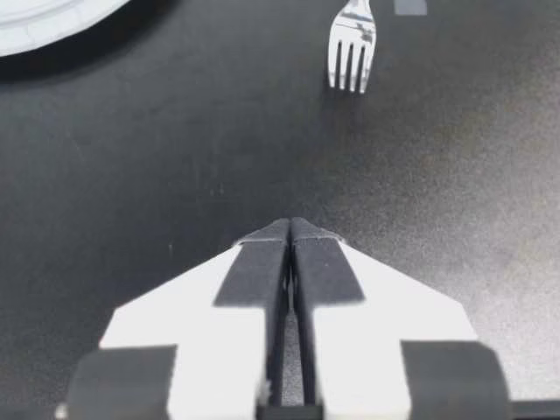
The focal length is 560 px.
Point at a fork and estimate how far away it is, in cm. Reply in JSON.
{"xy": [353, 37], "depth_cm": 30.6}
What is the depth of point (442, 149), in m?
0.305
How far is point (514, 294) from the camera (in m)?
0.288
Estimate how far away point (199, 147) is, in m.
0.295
